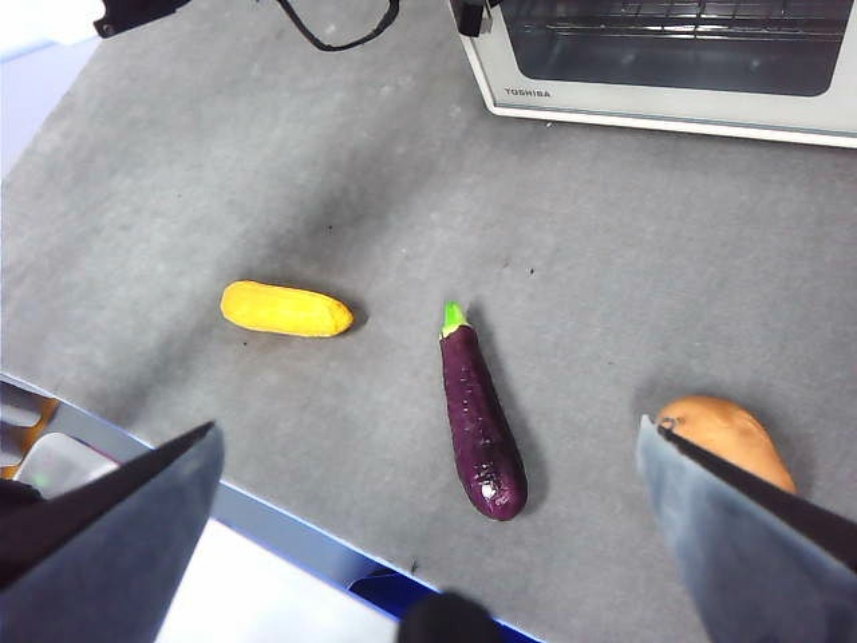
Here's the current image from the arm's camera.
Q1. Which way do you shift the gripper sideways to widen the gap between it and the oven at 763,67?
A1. left

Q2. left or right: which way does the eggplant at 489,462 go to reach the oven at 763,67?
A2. right

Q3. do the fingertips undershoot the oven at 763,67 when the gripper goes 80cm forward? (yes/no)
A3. No.

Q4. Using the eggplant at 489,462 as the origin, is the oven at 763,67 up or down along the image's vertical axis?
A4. up

